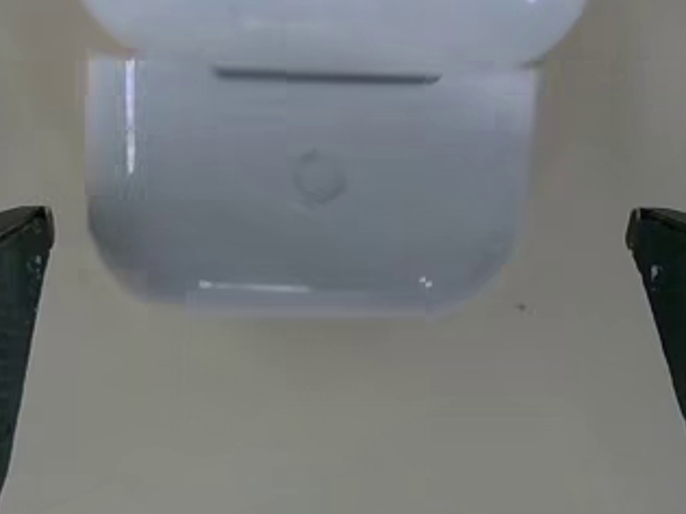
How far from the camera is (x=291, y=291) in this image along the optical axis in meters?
0.099

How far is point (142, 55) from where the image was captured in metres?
0.089

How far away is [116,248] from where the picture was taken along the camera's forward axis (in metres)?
0.097

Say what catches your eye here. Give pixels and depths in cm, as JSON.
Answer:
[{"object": "case", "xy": [320, 76], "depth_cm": 9.1}]

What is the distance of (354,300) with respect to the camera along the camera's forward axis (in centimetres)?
10.0

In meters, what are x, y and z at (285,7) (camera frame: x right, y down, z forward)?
(-0.006, -0.025, 0.083)

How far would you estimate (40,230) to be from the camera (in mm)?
89

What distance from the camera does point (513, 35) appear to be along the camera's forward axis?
0.294ft

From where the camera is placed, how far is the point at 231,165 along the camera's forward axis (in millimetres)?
93

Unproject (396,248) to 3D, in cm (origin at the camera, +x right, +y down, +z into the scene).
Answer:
(0.6, -0.1, 9.8)

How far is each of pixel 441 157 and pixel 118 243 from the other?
0.124 ft

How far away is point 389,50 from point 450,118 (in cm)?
1.1

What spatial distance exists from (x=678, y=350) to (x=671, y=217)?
14mm

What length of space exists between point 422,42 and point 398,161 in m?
0.014

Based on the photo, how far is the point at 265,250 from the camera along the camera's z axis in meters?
0.097
